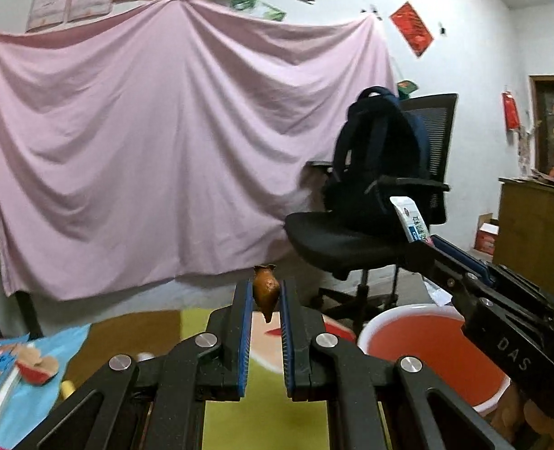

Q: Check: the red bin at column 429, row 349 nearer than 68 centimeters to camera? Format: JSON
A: {"estimate": true}
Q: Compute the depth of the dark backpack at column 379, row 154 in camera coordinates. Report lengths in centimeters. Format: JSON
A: {"estimate_cm": 72.7}
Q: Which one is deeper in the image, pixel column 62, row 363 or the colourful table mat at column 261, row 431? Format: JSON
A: {"estimate": "pixel column 62, row 363"}
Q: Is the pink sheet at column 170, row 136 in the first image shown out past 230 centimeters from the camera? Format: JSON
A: {"estimate": false}
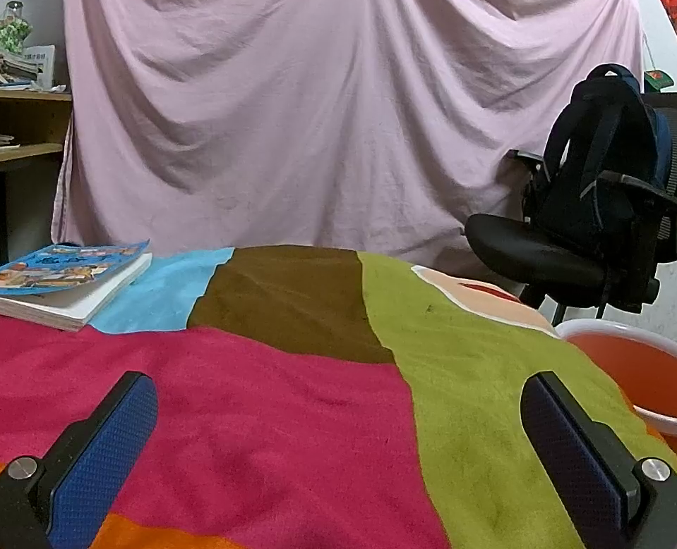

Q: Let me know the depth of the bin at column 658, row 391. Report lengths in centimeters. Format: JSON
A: {"estimate_cm": 49.3}
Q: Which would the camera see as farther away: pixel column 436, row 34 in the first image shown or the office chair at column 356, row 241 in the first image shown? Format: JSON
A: {"estimate": "pixel column 436, row 34 in the first image shown"}
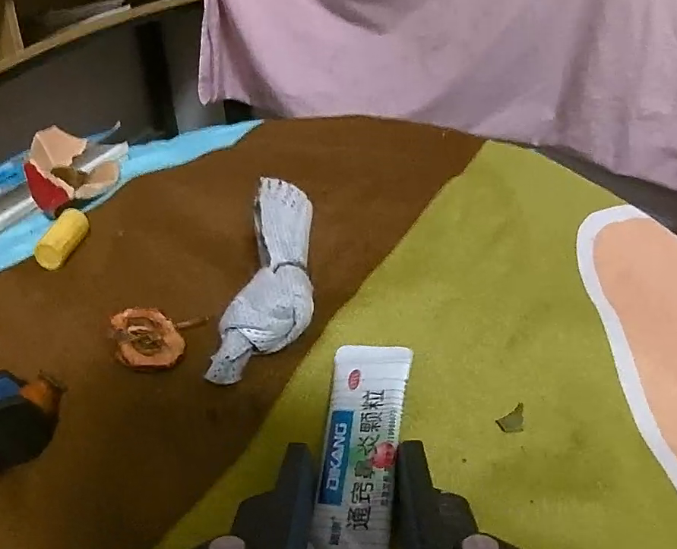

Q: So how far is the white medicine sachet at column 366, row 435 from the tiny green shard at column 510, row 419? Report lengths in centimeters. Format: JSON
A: {"estimate_cm": 3.9}
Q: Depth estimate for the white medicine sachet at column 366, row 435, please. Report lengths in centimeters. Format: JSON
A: {"estimate_cm": 11.3}
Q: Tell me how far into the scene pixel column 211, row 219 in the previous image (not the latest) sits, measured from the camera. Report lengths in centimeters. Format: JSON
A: {"estimate_cm": 116.4}
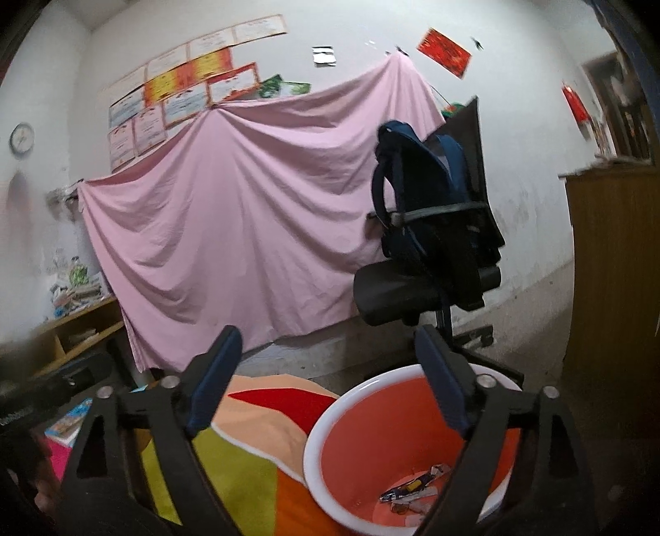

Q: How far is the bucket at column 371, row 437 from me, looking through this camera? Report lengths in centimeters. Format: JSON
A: {"estimate_cm": 31.7}
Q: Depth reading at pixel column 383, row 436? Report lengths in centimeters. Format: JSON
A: {"estimate_cm": 32.6}
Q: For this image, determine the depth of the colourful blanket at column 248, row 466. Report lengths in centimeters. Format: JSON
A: {"estimate_cm": 19.1}
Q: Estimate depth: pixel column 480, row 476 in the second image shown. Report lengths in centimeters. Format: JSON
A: {"estimate_cm": 19.6}
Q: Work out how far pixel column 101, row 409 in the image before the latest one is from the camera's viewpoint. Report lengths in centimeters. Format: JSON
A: {"estimate_cm": 12.0}
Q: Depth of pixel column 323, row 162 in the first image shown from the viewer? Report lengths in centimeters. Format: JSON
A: {"estimate_cm": 111.9}
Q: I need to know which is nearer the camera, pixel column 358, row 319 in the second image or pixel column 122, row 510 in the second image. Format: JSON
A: {"estimate": "pixel column 122, row 510 in the second image"}
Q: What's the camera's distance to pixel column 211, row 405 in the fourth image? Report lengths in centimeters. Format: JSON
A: {"estimate_cm": 7.1}
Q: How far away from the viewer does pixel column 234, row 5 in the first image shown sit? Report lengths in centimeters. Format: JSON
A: {"estimate_cm": 89.8}
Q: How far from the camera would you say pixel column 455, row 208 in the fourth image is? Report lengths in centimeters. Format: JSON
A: {"estimate_cm": 47.3}
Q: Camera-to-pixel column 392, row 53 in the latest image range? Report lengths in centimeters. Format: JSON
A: {"estimate_cm": 100.4}
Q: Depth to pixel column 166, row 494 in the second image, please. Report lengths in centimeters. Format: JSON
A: {"estimate_cm": 15.7}
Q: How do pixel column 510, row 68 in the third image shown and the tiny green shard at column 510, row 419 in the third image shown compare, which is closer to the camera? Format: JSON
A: {"estimate": "tiny green shard at column 510, row 419 in the third image shown"}
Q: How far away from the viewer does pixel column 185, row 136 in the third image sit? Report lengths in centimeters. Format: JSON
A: {"estimate_cm": 30.7}
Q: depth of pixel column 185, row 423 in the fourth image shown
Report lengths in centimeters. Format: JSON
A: {"estimate_cm": 5.5}
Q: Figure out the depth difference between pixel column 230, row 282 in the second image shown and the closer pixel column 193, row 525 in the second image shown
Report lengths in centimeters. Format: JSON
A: {"estimate_cm": 24.7}
